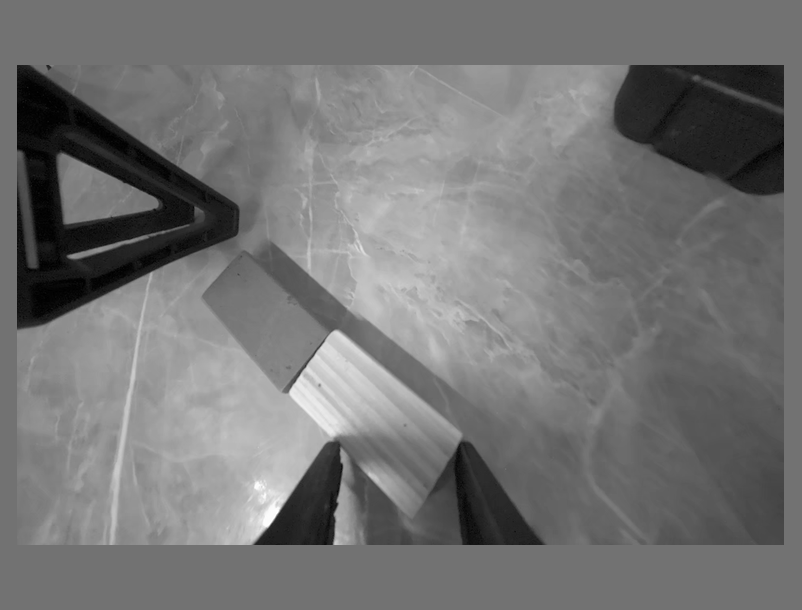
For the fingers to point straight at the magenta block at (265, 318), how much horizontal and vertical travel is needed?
Left 5.6 centimeters; up 3.3 centimeters.

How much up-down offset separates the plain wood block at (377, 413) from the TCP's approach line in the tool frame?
Up 1.5 centimeters.

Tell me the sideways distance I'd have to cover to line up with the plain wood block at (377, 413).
Left 0.8 centimeters.

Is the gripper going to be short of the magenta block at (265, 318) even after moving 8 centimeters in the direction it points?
No.

